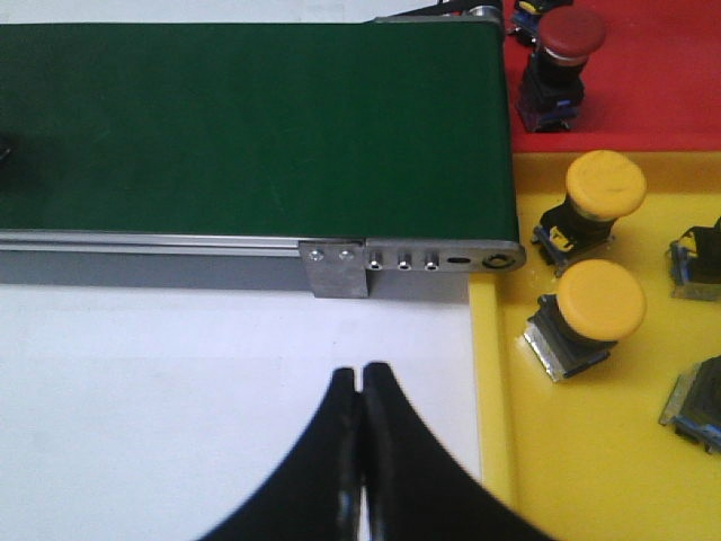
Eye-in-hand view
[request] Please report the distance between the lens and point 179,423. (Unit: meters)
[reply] 0.312 meters
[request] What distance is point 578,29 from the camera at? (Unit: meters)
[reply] 0.321 meters
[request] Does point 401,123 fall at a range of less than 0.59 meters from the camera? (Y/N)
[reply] Y
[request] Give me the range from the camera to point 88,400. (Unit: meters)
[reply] 0.321 meters
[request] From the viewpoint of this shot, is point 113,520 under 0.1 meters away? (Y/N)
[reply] N
